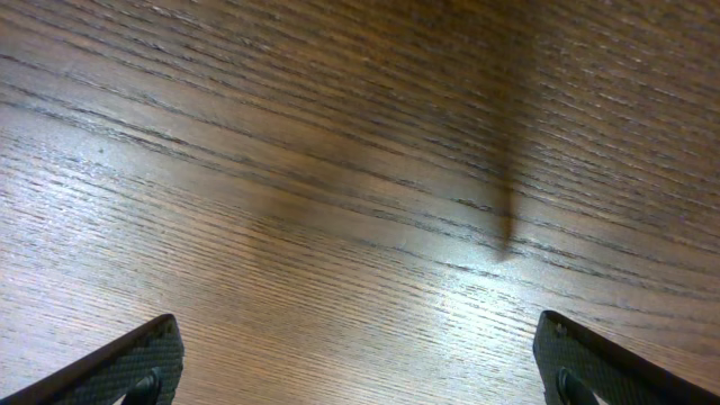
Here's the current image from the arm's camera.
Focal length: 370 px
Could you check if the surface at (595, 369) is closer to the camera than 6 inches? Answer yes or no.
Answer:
Yes
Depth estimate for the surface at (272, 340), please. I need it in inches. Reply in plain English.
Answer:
I'd say 5.0 inches.
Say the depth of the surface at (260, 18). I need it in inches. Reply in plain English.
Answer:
Close to 3.0 inches.
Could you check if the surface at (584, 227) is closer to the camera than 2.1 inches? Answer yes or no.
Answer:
No
